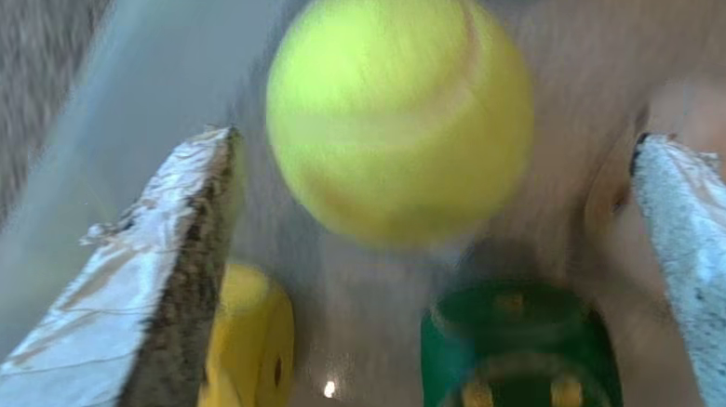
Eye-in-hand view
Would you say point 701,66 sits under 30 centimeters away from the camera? Yes
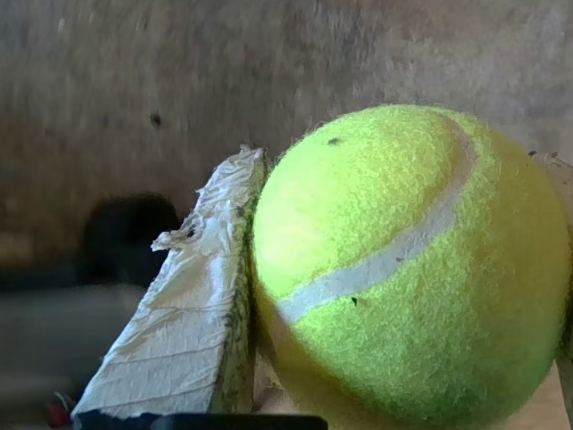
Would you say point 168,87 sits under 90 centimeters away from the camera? Yes
